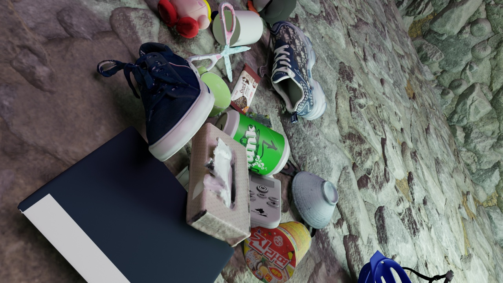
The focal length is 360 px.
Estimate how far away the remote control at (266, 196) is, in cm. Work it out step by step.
Edge pixels: (265, 175), (265, 227)
Real span parallel to the image plane ~ 9.4 cm
Span in the image = 227 - 175 = 52 px
Distance from the camera = focal length * real span / span in the image = 360 * 9.4 / 52 = 65.1 cm
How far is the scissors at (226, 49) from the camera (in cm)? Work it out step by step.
Edge pixels: (224, 2), (191, 62)
Real span parallel to the image plane ~ 14.2 cm
Span in the image = sqrt((224 - 191)**2 + (62 - 2)**2) = 68 px
Distance from the camera = focal length * real span / span in the image = 360 * 14.2 / 68 = 75.2 cm
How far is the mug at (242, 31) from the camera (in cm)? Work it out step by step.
Edge pixels: (211, 28), (263, 28)
Real span parallel to the image plane ~ 12.1 cm
Span in the image = 263 - 211 = 52 px
Distance from the camera = focal length * real span / span in the image = 360 * 12.1 / 52 = 83.8 cm
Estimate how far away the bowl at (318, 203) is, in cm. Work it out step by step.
Edge pixels: (315, 174), (315, 228)
Real span parallel to the image plane ~ 12.1 cm
Span in the image = 228 - 174 = 54 px
Distance from the camera = focal length * real span / span in the image = 360 * 12.1 / 54 = 80.7 cm
